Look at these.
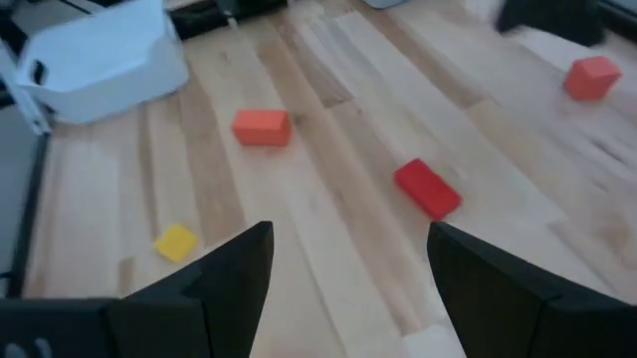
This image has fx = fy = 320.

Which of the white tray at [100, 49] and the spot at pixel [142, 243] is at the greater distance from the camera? The white tray at [100, 49].
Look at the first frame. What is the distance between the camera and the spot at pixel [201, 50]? 52.9 cm.
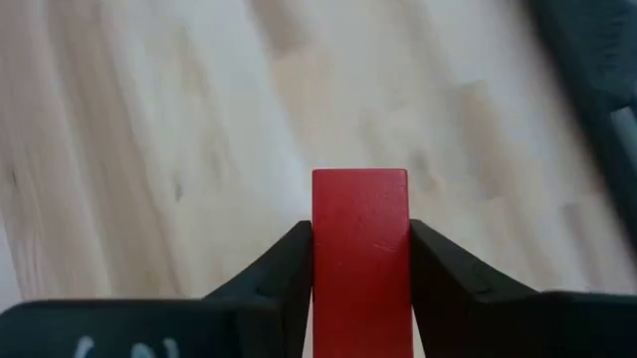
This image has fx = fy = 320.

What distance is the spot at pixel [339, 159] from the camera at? 22.5 cm.
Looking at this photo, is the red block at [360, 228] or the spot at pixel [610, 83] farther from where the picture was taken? The spot at pixel [610, 83].
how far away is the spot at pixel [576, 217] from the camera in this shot 25.1 cm.
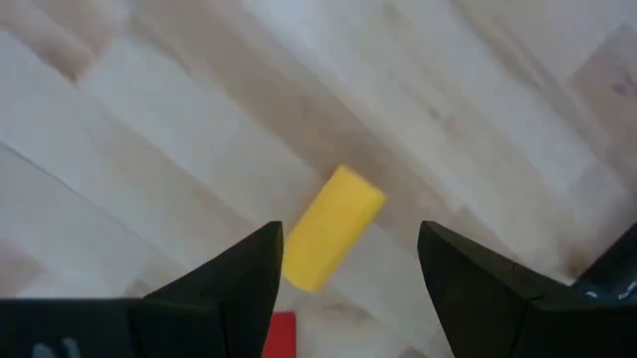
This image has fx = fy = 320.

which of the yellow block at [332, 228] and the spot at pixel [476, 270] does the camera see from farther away The yellow block at [332, 228].
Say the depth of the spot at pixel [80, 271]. 17.1 cm.
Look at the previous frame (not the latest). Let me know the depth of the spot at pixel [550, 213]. 24.7 cm.
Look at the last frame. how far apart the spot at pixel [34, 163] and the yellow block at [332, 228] 14.8 cm.
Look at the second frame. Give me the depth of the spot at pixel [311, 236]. 9.6 cm.
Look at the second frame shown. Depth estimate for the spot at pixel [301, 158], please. 22.1 cm.
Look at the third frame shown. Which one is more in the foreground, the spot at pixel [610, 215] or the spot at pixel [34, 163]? The spot at pixel [34, 163].
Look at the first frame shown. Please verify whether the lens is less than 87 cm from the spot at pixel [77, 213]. Yes.
